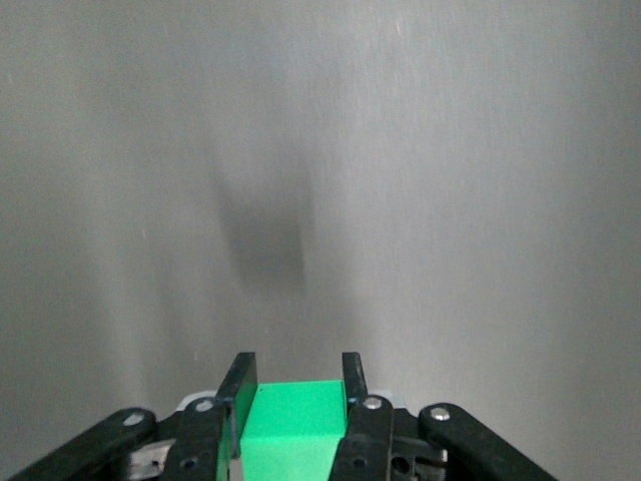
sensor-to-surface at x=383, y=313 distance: 23.0 centimetres
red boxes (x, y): Not in the image
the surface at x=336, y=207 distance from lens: 21.9 centimetres
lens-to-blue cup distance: Not found
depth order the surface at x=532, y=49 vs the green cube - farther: The surface at x=532, y=49
